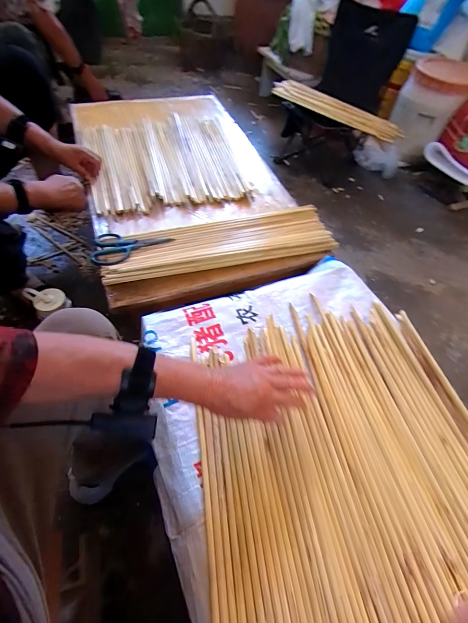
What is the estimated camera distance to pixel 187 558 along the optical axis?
37.9cm

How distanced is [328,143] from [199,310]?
1096mm

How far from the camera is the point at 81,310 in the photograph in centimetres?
43.9

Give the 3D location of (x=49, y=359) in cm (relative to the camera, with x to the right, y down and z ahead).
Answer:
(-17.2, 4.5, 28.5)

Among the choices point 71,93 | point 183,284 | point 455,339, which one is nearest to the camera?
point 183,284

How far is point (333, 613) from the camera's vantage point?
337 millimetres

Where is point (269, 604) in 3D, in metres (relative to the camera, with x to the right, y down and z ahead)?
(0.039, 0.325, 0.338)

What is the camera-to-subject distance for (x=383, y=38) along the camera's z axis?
3.601ft

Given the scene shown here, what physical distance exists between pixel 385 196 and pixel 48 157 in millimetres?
1200

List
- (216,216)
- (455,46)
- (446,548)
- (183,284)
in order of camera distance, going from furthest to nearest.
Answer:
(455,46), (216,216), (183,284), (446,548)

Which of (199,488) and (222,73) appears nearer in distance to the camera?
(199,488)

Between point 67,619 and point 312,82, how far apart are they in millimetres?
1793

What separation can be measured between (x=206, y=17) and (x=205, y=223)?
65.13 inches

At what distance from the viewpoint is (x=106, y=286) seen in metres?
0.630

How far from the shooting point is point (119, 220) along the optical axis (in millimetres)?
766

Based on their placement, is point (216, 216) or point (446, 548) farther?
point (216, 216)

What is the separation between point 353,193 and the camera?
4.049ft

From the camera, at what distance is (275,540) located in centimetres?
37.4

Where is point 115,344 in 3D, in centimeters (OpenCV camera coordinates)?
(-13.3, 3.7, 34.0)

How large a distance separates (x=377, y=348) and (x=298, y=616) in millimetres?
381

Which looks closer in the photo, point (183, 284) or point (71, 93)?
point (183, 284)

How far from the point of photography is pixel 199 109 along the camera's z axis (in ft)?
3.798

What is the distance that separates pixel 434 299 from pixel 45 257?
4.161 feet
